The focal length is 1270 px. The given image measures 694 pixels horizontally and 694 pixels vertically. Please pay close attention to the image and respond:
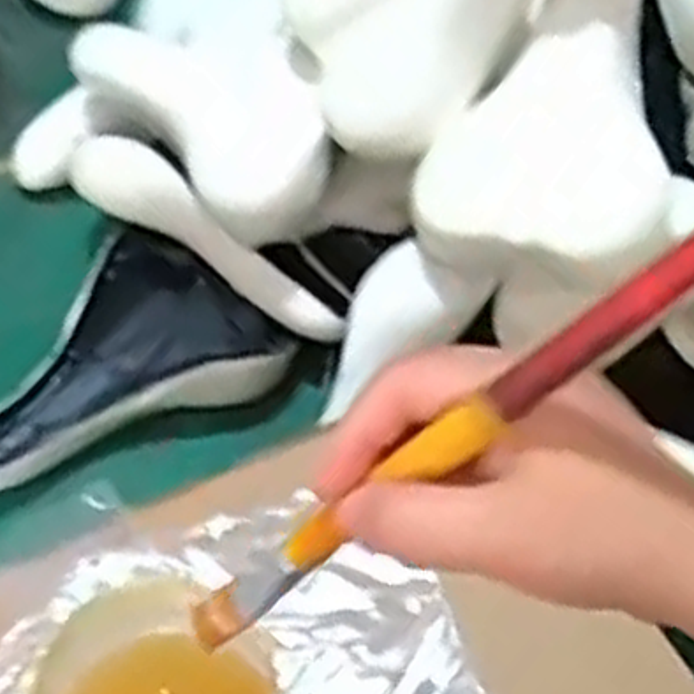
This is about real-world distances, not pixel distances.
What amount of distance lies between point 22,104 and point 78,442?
0.356 metres

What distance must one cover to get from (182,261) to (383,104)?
19.9cm

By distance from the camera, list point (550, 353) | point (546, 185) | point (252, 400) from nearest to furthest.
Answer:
point (550, 353)
point (546, 185)
point (252, 400)

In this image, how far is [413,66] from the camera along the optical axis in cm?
83.5

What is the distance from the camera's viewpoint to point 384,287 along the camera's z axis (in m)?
0.830

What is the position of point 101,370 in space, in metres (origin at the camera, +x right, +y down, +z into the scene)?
(-0.173, 0.018, 0.904)

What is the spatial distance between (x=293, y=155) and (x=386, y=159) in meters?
0.063

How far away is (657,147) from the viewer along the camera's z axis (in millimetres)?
799

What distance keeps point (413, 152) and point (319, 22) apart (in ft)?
0.339

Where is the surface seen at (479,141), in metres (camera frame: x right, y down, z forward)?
(0.084, -0.127, 0.812)

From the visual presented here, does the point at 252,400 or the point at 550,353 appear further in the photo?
the point at 252,400

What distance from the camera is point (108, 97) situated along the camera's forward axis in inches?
37.88

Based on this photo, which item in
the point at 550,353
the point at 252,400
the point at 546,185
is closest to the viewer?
the point at 550,353

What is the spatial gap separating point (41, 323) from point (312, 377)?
203mm

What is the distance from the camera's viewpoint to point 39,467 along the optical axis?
34.18 inches

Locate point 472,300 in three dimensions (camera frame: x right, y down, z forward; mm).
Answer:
(82, -29, 826)

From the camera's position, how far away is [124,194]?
946mm

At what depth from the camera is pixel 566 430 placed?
0.360m

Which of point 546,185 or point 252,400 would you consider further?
point 252,400

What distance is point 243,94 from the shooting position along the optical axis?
2.942 ft

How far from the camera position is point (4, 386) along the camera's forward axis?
0.918 metres

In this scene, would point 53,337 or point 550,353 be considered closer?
point 550,353

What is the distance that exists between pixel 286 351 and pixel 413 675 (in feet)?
1.314
